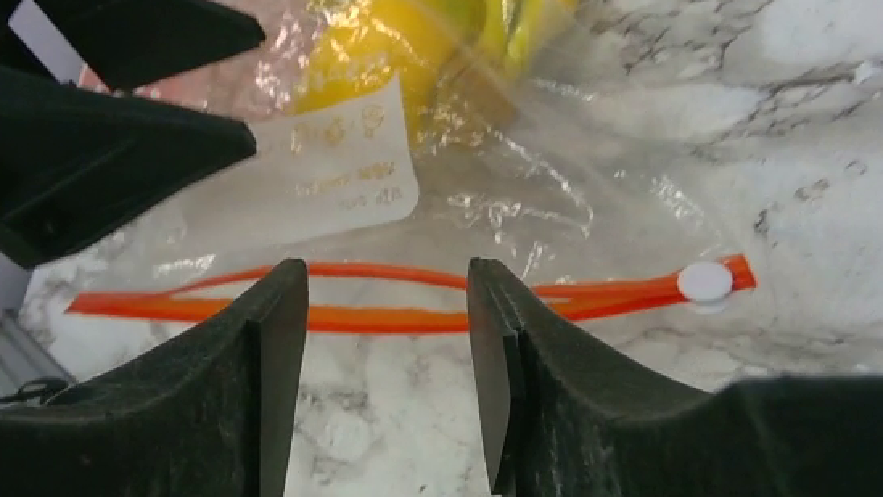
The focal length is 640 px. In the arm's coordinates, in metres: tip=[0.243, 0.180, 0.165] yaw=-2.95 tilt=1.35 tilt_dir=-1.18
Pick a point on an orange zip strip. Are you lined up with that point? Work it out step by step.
Orange zip strip: pixel (583, 301)
Going straight down, the gripper lands at: (643, 342)
Gap right in the image ≈ 0.002 m
Gap up in the image ≈ 0.007 m
Image right, in the arm's axes = (cos(yaw), sin(yaw)) = (cos(-2.95), sin(-2.95)) = (-0.982, -0.190)
Image up, in the arm's axes = (-sin(yaw), cos(yaw)) = (0.190, -0.982)
Move = gap right × image right + gap up × image up = 0.002 × (-0.982, -0.190) + 0.007 × (0.190, -0.982) = (-0.001, -0.007) m
Target = tip + move = (0.243, 0.180) + (-0.001, -0.007) = (0.242, 0.173) m
Distance to move = √((-0.001)² + (-0.007)²) = 0.007 m
Lined up (within 0.02 m)? 0.007 < 0.02, so yes
